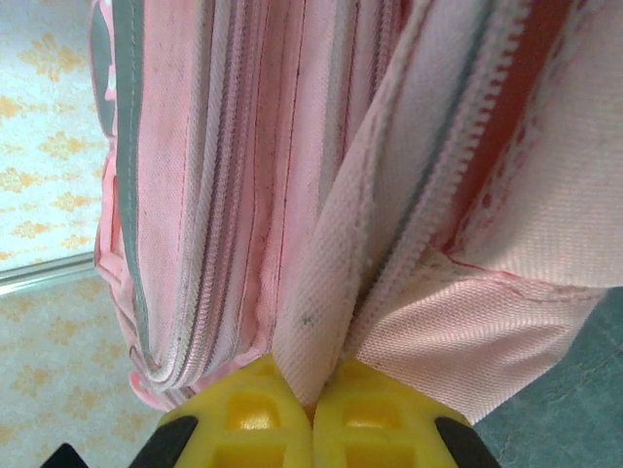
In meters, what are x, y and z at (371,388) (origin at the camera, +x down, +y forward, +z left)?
(0.030, 0.073, -0.011)

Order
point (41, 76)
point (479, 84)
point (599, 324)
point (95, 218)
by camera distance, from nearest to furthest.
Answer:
point (479, 84), point (599, 324), point (41, 76), point (95, 218)

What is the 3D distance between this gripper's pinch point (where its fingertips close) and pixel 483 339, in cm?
5.0

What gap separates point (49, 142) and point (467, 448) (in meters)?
0.60

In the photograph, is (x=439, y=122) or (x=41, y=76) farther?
(x=41, y=76)

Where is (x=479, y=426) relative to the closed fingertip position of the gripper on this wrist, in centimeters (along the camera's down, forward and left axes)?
(5.8, 8.6, -7.8)

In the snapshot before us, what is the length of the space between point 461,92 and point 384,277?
0.136 feet

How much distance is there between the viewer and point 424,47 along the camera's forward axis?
72 mm

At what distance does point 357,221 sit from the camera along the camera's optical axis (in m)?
0.08

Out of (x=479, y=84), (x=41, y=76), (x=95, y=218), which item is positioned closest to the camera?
(x=479, y=84)

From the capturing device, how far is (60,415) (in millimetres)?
667

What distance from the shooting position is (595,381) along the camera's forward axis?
13.5cm

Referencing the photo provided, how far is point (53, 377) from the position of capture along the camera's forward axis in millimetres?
688

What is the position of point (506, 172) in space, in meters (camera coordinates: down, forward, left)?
(-0.015, 0.095, -0.048)

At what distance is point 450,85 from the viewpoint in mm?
73

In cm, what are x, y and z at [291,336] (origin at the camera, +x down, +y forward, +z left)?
(2.3, 8.2, 0.5)

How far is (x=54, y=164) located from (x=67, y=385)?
1.373ft

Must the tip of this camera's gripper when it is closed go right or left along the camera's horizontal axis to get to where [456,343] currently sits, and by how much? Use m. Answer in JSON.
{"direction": "right", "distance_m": 0.041}

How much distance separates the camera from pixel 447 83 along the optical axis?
0.07 m

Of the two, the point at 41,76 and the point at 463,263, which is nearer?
the point at 463,263

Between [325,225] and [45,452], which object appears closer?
[325,225]

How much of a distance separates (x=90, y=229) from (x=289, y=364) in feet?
2.51

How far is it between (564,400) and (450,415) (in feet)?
0.37

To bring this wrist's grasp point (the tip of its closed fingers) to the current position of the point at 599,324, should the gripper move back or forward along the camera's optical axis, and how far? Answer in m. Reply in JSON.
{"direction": "forward", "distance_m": 0.036}

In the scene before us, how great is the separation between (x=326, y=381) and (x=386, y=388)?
12mm

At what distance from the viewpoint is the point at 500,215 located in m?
0.10

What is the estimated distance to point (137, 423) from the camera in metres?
0.71
